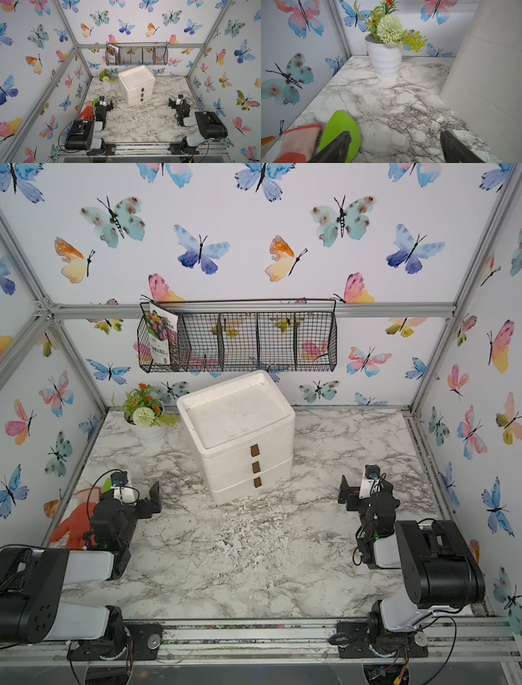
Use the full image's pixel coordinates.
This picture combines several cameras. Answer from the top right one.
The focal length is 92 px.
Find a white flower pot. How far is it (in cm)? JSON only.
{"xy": [385, 60], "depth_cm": 27.7}
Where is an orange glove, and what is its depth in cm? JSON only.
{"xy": [299, 139], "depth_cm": 17.4}
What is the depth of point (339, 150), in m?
0.079
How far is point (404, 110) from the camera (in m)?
0.231
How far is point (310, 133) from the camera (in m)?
0.177
